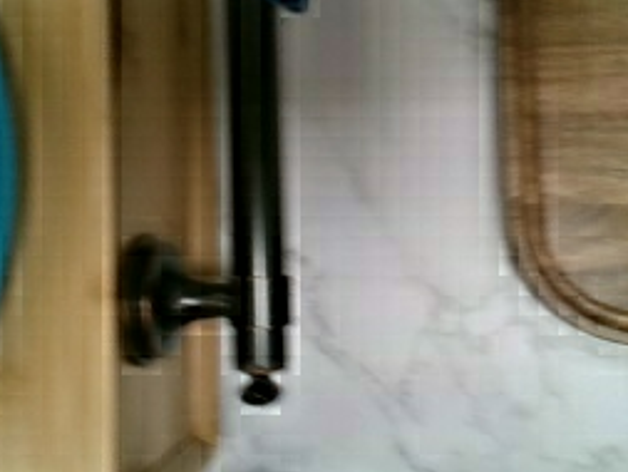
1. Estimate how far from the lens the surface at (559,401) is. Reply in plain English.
The range from the camera to the surface at (559,401) is 36.2 centimetres.
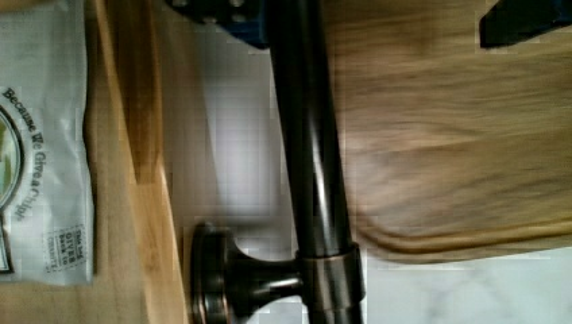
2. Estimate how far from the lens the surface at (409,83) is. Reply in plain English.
The range from the camera to the surface at (409,83) is 22.7 centimetres.
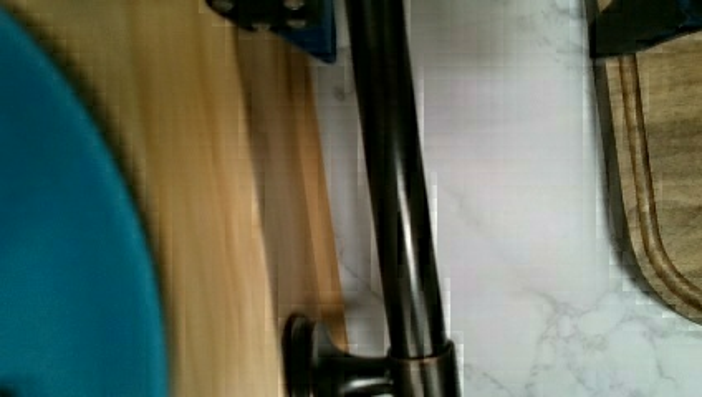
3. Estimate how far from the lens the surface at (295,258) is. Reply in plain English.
The range from the camera to the surface at (295,258) is 21.3 centimetres.
